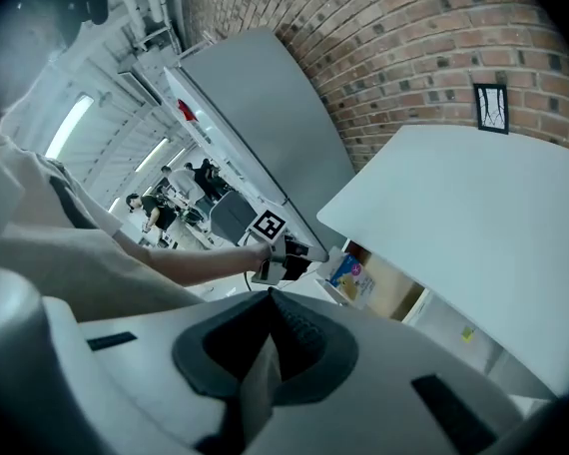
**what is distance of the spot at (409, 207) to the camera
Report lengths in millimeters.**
300 millimeters

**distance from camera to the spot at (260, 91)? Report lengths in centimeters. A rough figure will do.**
53 centimeters

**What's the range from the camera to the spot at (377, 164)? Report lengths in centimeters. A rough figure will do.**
46 centimeters

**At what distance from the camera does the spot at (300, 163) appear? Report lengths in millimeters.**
747 millimeters

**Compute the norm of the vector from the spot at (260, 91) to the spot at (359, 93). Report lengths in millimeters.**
470 millimeters

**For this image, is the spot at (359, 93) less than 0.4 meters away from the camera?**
no

